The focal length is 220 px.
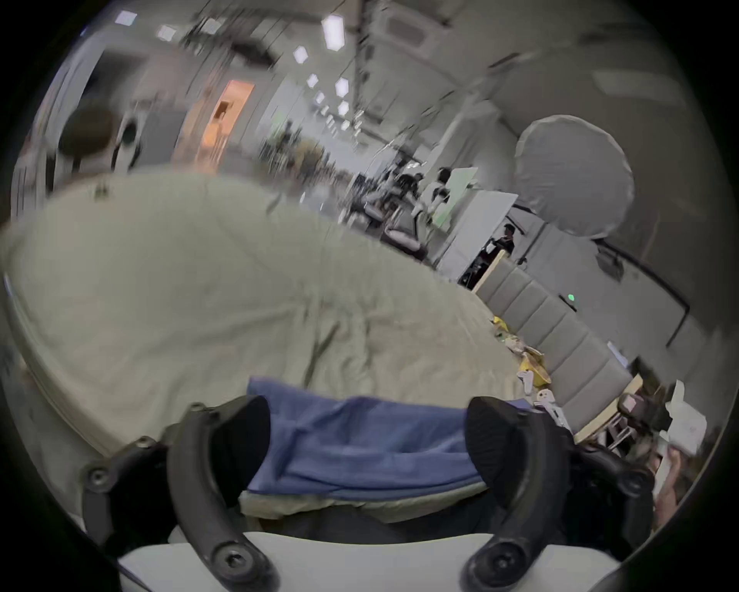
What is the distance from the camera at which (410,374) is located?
1.289 feet

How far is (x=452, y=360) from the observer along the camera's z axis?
1.775 feet

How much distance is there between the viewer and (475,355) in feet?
2.157

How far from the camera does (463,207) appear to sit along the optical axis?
375.4 cm

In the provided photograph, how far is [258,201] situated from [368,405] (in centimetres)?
76.7

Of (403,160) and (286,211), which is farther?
(403,160)

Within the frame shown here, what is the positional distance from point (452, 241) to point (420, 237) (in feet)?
2.689

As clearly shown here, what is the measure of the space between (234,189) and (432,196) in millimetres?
2724

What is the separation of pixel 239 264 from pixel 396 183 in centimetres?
372.8

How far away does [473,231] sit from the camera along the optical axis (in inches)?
122.63

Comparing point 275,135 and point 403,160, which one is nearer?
point 403,160

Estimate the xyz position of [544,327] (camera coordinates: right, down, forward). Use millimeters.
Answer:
(889, 155, 883)

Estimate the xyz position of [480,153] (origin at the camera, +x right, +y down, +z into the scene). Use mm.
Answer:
(3297, -4272, 5082)

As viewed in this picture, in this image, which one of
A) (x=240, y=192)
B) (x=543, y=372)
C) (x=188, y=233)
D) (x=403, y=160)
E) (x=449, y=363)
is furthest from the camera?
(x=403, y=160)

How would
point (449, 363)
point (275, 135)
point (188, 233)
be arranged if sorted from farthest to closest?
point (275, 135) → point (449, 363) → point (188, 233)

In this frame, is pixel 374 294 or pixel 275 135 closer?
pixel 374 294

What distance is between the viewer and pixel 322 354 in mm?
314

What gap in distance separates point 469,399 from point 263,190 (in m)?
1.078

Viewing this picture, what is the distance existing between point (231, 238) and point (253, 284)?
0.163 meters

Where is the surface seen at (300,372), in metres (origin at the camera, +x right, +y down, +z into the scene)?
(-0.090, 0.098, 0.264)

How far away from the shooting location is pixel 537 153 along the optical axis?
933 millimetres

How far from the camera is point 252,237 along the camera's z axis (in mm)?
464

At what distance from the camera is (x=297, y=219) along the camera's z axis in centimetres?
75.0
